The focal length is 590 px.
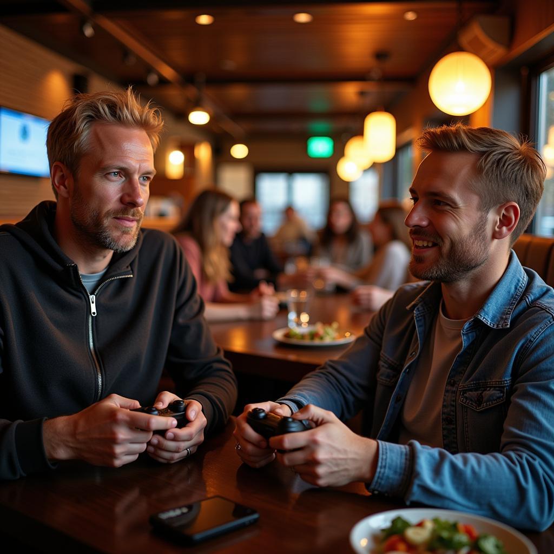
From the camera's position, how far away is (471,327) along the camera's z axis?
1.29 m

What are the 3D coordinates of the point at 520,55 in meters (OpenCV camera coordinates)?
(1.63, -1.48, 3.95)

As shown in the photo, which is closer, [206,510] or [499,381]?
[206,510]

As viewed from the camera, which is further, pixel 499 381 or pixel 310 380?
pixel 310 380

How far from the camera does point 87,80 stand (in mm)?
6863

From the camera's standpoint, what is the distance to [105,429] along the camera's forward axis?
115cm

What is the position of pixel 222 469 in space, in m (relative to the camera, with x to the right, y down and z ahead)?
(-0.11, 0.40, 1.21)

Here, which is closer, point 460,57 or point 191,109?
point 460,57

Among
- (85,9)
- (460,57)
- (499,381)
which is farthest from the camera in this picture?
(85,9)

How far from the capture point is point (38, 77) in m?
6.18

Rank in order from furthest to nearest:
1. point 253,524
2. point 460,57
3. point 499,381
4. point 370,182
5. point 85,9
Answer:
point 370,182 → point 85,9 → point 460,57 → point 499,381 → point 253,524

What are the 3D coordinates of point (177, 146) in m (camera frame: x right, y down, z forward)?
(-1.79, -2.35, 10.65)

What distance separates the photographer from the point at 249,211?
5371 millimetres

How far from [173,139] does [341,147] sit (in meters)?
4.22

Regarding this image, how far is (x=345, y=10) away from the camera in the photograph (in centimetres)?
477

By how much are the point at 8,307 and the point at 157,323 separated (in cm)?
42

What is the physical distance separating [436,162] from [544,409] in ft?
1.94

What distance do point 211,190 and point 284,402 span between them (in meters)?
2.26

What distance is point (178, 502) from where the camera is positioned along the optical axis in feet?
3.43

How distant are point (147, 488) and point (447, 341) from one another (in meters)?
0.75

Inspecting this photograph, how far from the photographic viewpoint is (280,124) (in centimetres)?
1155

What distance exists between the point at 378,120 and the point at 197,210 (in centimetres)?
217

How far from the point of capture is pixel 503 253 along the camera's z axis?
4.47 ft
